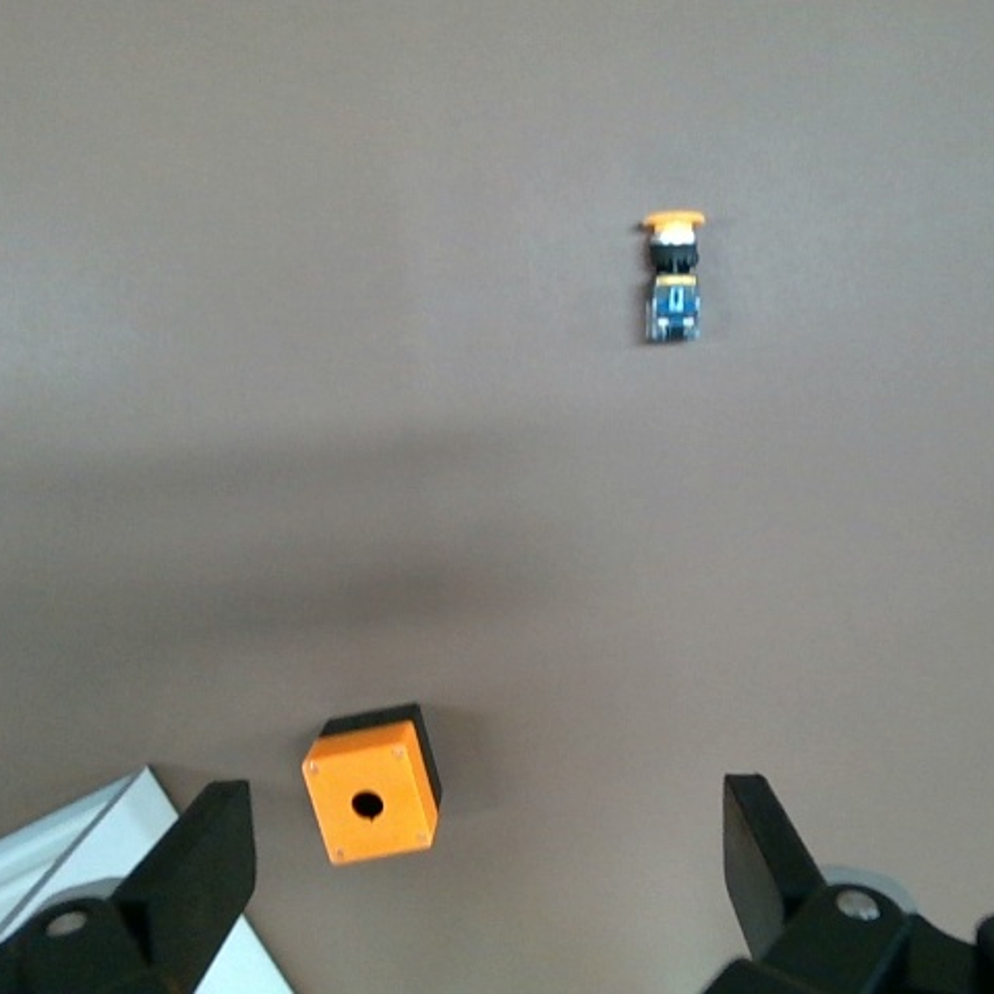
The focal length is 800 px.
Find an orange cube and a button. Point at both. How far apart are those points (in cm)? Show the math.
Orange cube: pixel (371, 785), depth ≈ 52.9 cm
Button: pixel (674, 282), depth ≈ 49.5 cm
Offset in the image plane ≈ 37.8 cm
Depth offset = 52.9 − 49.5 = 3.4 cm
Distance = √(offset in the image plane² + depth offset²) = √(37.8² + 3.4²) = 38.0 cm
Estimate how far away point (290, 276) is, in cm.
52.4
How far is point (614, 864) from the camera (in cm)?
60.9
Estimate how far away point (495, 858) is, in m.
0.61
